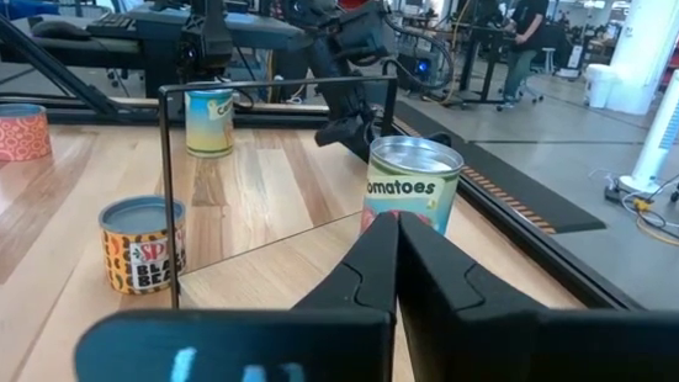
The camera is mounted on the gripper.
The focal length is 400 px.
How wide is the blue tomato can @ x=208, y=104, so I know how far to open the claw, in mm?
61 millimetres
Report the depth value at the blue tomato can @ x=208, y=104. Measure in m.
0.540 metres
